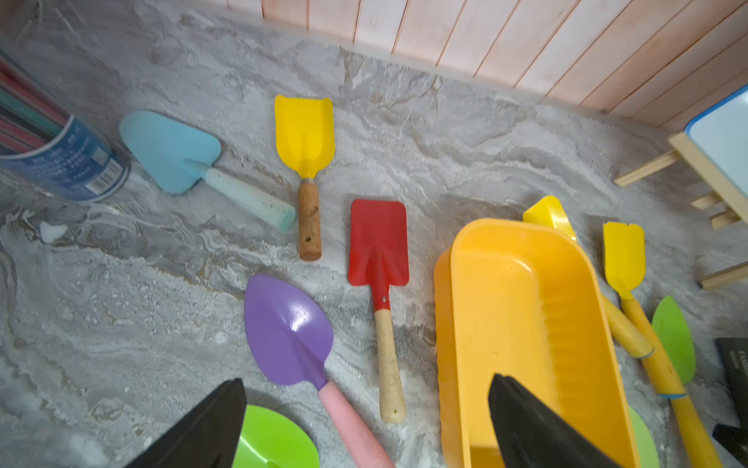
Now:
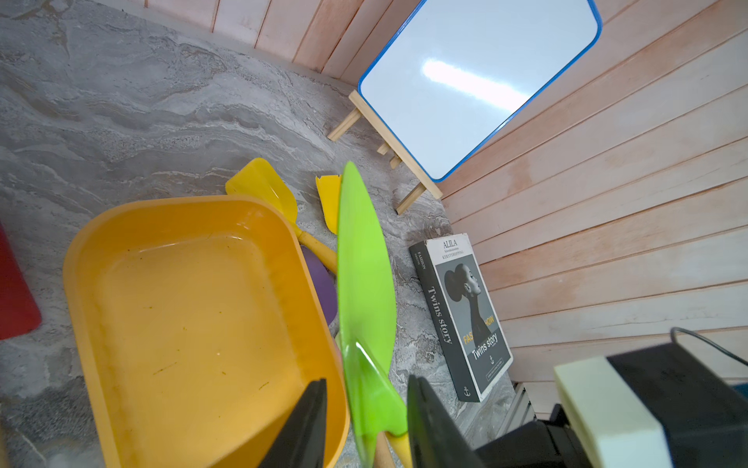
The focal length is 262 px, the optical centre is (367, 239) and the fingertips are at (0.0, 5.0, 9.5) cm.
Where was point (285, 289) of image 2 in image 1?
[562, 325]
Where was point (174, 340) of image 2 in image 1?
[468, 328]
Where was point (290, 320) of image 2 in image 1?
[560, 359]
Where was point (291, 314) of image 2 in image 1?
[565, 352]
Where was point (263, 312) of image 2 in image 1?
[533, 337]
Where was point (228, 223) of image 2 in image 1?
[521, 248]
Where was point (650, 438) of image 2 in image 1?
out of view
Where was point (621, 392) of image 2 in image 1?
out of view
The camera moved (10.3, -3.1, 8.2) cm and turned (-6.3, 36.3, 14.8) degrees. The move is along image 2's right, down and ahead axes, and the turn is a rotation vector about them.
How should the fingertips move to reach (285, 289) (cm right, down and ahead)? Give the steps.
Match in image 1: (562, 325)
Lens distortion: small
Without the rotation = (562, 325) rotated by (6.3, -36.3, -14.8) degrees = (376, 258)
Disparity in x = 376 - 285 = 91 px
Pixels from centre = 376 - 367 = 9 px
Depth = (focal length * move right - pixels from centre * move ahead) / disparity = (262 * 10.3 - 9 * 8.2) / 91 = (2698.6 - 73.8) / 91 = 2624.8 / 91 = 28.8 cm
Right of the camera ≈ -9.0 cm
Down from the camera ≈ 5.2 cm
Offset = (right, down, depth) - fingertips = (-9.0, 5.2, 28.8) - (0.0, 5.0, 9.5) = (-9.0, 0.2, 19.3) cm
Between the fingers? no
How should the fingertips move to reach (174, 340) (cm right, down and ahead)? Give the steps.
Match in image 1: (468, 328)
Lens distortion: small
Without the rotation = (468, 328) rotated by (6.3, -36.3, -14.8) degrees = (311, 287)
Disparity in x = 311 - 174 = 137 px
Pixels from centre = 311 - 367 = -56 px
Depth = (focal length * move right - pixels from centre * move ahead) / disparity = (262 * 10.3 - (-56) * 8.2) / 137 = (2698.6 - (-459.2)) / 137 = 3157.8 / 137 = 23.0 cm
Right of the camera ≈ -16.9 cm
Down from the camera ≈ 8.3 cm
Offset = (right, down, depth) - fingertips = (-16.9, 8.3, 23.0) - (0.0, 5.0, 9.5) = (-16.9, 3.3, 13.5) cm
Between the fingers? no
